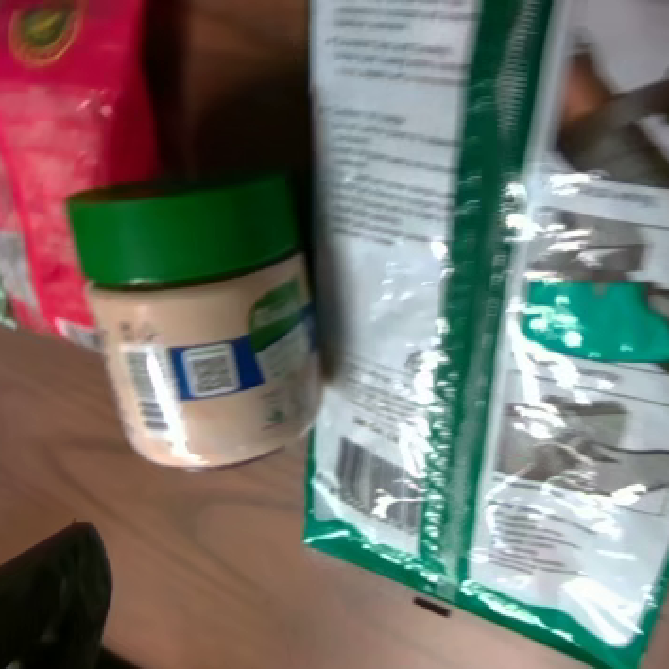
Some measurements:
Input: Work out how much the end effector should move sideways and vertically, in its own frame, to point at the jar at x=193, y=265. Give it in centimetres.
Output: 5.6 left, 2.0 up
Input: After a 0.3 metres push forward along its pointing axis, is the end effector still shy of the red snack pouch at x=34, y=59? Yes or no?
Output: No.
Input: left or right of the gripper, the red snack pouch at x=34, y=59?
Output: left
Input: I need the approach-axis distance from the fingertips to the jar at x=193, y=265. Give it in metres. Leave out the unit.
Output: 0.086
